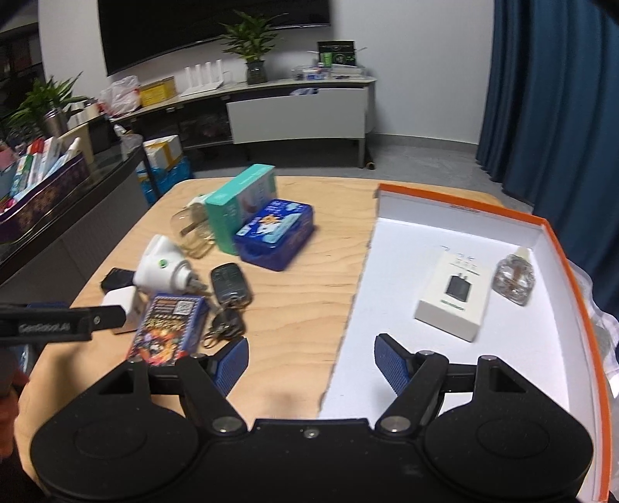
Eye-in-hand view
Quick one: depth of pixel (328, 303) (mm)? 269
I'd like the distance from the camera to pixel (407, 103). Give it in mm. 1393
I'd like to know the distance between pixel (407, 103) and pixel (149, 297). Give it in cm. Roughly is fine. 166
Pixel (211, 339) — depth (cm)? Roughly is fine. 24
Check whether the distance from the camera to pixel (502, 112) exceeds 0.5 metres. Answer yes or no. Yes.
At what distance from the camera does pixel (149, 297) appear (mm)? 282
